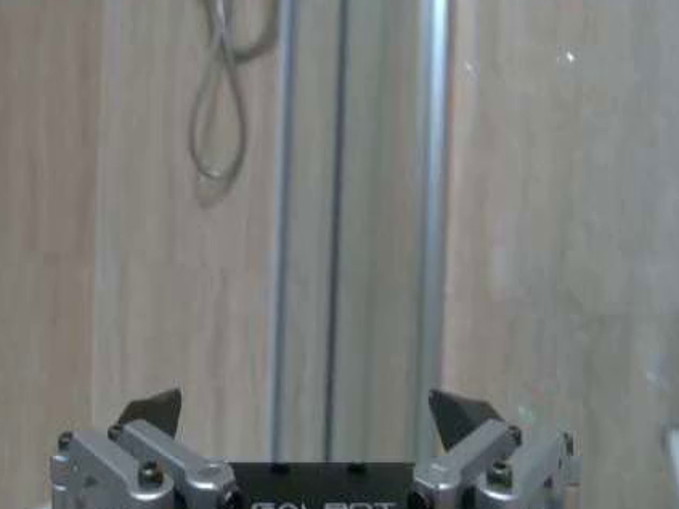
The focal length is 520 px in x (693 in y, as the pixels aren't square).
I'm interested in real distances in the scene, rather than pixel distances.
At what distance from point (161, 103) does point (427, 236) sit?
0.673m

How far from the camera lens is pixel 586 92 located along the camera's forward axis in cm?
86.5

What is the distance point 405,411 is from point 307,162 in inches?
15.92

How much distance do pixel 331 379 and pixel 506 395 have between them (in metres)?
0.313

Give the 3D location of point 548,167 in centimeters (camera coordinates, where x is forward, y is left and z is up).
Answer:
(88.9, -33.5, 10.7)

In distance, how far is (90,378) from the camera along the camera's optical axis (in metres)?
1.206

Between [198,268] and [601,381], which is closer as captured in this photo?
[601,381]

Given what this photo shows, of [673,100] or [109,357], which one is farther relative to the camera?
[109,357]

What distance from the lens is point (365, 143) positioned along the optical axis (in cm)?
100.5

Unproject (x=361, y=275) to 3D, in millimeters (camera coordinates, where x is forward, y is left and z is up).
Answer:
(1003, -39, -28)

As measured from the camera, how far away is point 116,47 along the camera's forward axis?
1234 millimetres

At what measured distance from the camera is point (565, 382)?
881 mm

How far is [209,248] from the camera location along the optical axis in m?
1.135

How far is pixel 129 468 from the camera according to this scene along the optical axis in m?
0.144

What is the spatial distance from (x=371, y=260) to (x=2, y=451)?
817 mm

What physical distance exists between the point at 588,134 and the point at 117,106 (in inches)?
40.06

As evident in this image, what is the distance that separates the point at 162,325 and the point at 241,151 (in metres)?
0.357

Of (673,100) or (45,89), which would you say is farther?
(45,89)

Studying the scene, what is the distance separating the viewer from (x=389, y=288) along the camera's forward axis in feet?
3.211

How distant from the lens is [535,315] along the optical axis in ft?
2.946

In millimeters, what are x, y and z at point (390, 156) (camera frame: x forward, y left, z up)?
(982, -91, 138)
